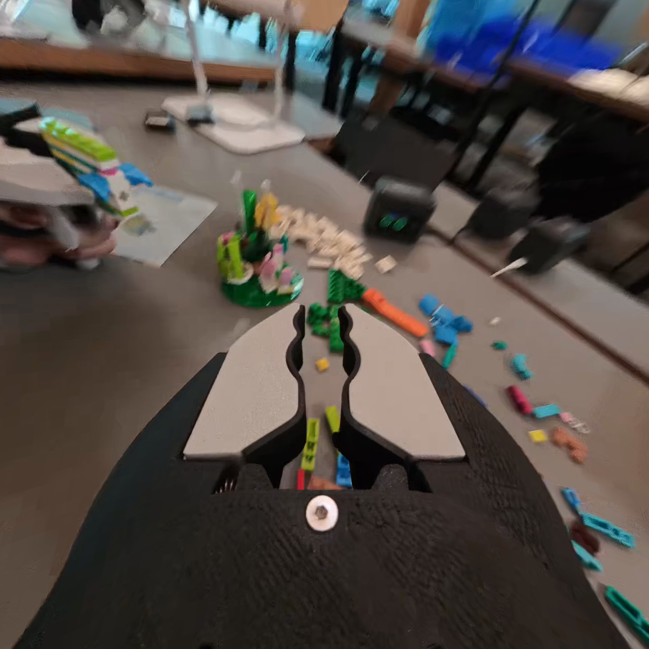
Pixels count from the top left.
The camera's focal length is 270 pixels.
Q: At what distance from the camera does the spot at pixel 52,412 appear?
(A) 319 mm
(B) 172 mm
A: B
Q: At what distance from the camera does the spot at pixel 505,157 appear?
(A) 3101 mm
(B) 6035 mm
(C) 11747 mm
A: A
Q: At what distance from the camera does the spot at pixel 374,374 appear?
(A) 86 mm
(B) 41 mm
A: A
